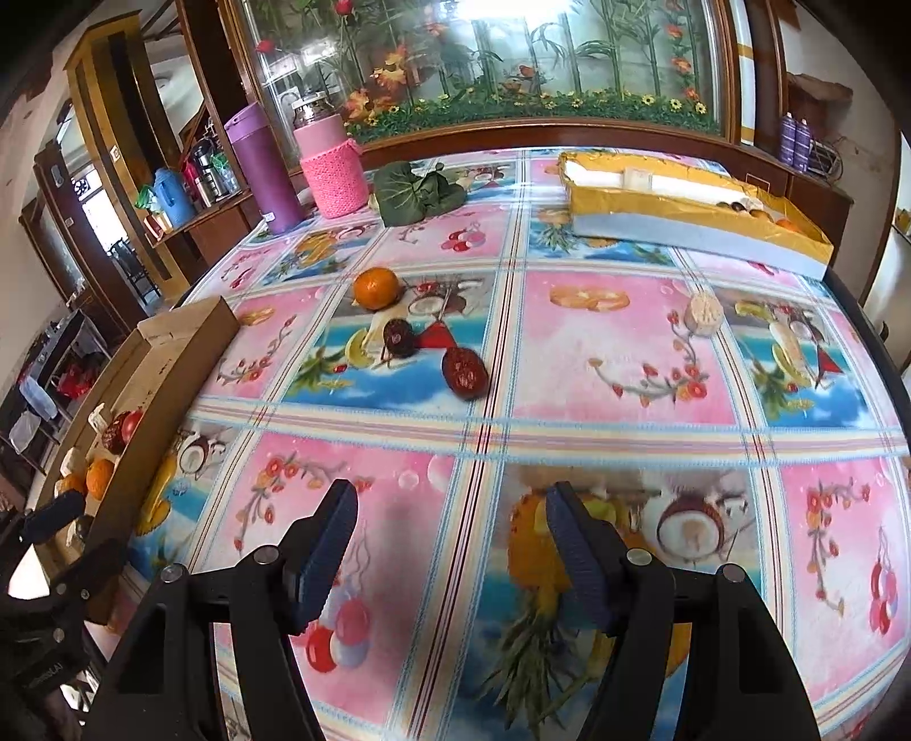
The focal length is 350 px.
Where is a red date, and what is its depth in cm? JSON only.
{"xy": [464, 371], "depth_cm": 17.2}
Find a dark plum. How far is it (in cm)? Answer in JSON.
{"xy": [399, 337], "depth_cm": 20.2}
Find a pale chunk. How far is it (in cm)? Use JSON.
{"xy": [705, 314], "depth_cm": 16.1}
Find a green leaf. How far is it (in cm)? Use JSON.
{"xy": [419, 191], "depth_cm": 34.6}
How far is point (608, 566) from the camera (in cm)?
7.2
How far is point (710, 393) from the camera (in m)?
0.150
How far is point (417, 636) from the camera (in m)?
0.110
